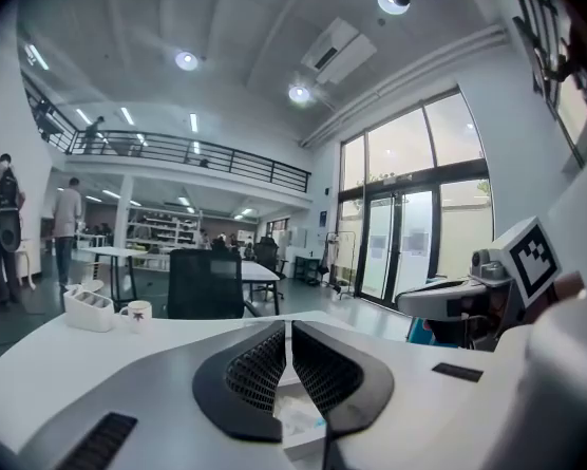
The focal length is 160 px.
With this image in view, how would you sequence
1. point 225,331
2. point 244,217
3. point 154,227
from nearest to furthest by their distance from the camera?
point 225,331 → point 154,227 → point 244,217

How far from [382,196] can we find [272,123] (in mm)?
3814

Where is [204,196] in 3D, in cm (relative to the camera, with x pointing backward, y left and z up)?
(-426.3, 262.4, 114.7)

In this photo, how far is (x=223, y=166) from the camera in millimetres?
3833

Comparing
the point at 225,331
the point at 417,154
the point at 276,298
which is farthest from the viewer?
the point at 417,154

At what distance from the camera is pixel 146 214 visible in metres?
3.375

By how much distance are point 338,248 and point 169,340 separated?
4204 millimetres

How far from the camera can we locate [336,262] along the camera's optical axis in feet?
13.883

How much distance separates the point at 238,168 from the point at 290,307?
3.644 metres

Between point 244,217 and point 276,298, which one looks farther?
point 244,217

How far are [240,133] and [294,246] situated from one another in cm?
372.9

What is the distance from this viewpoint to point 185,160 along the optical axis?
11.154 feet

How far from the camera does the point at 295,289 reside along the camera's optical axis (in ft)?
11.737

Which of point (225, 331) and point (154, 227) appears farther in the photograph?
point (154, 227)

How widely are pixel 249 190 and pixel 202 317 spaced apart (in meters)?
3.772

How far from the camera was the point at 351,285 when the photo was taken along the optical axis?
3.743 metres

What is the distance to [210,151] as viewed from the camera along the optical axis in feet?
11.936

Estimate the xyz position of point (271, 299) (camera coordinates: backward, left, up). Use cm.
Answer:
(-284.6, 40.4, -121.8)

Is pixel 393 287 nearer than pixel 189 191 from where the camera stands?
Yes

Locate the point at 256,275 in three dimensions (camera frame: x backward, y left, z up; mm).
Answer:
(-1503, 367, -394)

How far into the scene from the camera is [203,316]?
802mm

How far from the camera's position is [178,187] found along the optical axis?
3771 mm

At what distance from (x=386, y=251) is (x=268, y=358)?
364.6 centimetres
